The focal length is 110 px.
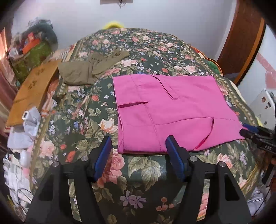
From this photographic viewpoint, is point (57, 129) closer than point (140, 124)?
No

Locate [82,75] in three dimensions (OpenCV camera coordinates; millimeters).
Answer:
(-226, -145, 372)

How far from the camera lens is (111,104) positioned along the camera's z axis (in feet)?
0.696

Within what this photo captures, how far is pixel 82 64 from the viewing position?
1.347 feet

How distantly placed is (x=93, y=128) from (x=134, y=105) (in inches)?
3.04

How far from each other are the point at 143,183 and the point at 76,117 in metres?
0.202

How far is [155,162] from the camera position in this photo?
0.111 m

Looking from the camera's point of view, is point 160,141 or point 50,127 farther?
point 50,127

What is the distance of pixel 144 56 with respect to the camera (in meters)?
0.364

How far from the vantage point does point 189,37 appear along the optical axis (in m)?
1.345

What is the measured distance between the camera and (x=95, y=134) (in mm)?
152

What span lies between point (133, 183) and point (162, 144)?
0.056 meters

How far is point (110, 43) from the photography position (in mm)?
547

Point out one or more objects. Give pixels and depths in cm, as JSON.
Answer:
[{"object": "olive garment", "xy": [86, 72], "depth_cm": 38.7}, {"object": "flowered bedspread", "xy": [138, 181], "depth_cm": 9.9}, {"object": "pink pants", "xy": [172, 112], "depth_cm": 15.5}]

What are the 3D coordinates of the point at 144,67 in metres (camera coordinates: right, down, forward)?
(0.019, -0.146, 0.335)

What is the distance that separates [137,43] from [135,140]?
2.126ft

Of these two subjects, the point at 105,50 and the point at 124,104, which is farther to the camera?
the point at 105,50

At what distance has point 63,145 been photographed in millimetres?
204
